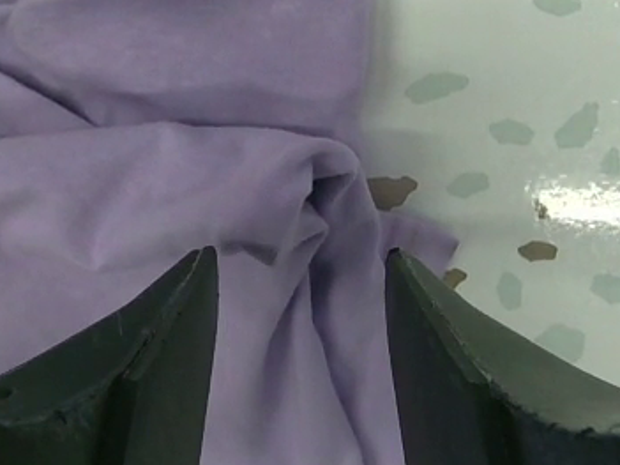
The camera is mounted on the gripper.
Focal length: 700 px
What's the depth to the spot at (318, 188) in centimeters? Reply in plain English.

About 17.5 cm.

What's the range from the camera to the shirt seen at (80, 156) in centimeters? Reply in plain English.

The shirt seen at (80, 156) sits about 17.1 cm away.

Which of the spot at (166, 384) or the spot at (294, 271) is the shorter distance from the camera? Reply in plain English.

It looks like the spot at (166, 384) is nearer.

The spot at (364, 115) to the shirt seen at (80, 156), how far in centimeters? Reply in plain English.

Straight line: 7.7 cm.

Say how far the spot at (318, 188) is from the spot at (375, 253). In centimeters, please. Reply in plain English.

I'd say 2.8 cm.

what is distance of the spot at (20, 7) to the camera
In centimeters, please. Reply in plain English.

I'd estimate 18.2 cm.

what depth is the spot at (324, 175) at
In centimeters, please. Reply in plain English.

Depth: 17.1 cm.

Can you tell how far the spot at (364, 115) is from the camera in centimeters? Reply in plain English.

I'd estimate 19.4 cm.

